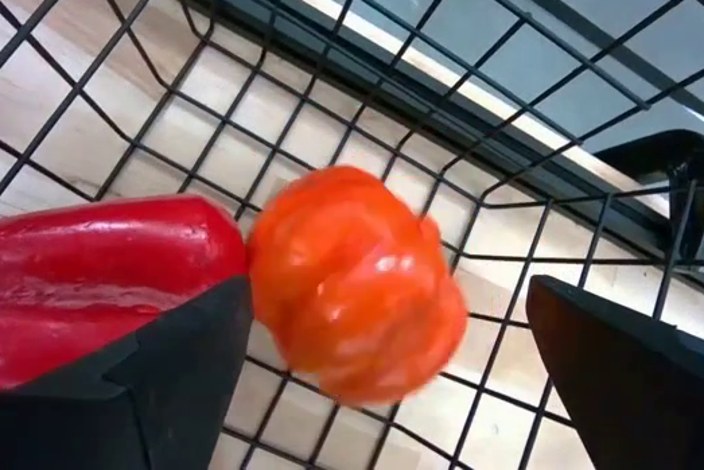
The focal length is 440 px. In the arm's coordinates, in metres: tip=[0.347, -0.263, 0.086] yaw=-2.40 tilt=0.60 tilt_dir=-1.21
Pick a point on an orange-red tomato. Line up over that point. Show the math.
Orange-red tomato: at (360, 309)
Going straight down, the gripper lands at: (379, 301)
Gap right in the image ≈ -0.006 m
Gap up in the image ≈ -0.002 m
Image right, in the arm's axes = (cos(yaw), sin(yaw)) = (cos(-2.40), sin(-2.40)) = (-0.737, -0.675)
Image up, in the arm's axes = (-sin(yaw), cos(yaw)) = (0.675, -0.737)
Move = gap right · image right + gap up · image up = -0.006 · (-0.737, -0.675) + (-0.002) · (0.675, -0.737) = (0.003, 0.006) m
Goal = tip + move = (0.347, -0.263) + (0.003, 0.006) = (0.350, -0.257) m
Length of the move = √(0.003² + 0.006²) = 0.007 m
Lined up before moving (within 0.02 m)? 0.007 < 0.02, so yes
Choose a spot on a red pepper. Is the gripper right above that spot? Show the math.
Red pepper: at (112, 260)
Going straight down, the gripper lands at: (379, 301)
Gap right in the image ≈ -0.073 m
Gap up in the image ≈ 0.010 m
Image right, in the arm's axes = (cos(yaw), sin(yaw)) = (cos(-2.40), sin(-2.40)) = (-0.737, -0.675)
Image up, in the arm's axes = (-sin(yaw), cos(yaw)) = (0.675, -0.737)
Move = gap right · image right + gap up · image up = -0.073 · (-0.737, -0.675) + 0.010 · (0.675, -0.737) = (0.061, 0.042) m
Goal = tip + move = (0.347, -0.263) + (0.061, 0.042) = (0.408, -0.221) m
Length of the move = √(0.061² + 0.042²) = 0.074 m
Lined up (within 0.02 m)? 0.074 ≥ 0.02, so no
